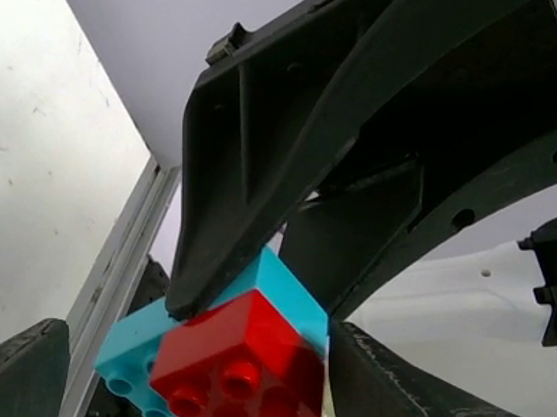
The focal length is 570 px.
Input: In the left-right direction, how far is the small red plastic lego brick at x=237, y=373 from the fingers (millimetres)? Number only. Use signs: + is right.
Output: 10
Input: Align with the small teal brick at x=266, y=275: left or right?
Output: right
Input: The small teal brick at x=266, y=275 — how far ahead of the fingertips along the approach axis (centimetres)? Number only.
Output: 1.1
